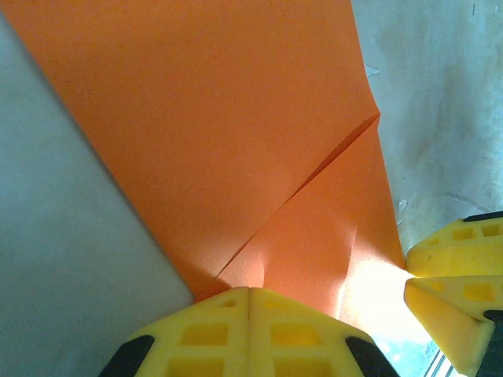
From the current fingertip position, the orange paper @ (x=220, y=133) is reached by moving 0.8 centimetres to the left, 5.0 centimetres up and 1.0 centimetres forward.
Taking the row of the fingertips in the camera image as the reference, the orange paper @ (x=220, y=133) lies above it.
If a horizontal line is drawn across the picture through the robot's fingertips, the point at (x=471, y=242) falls above it.
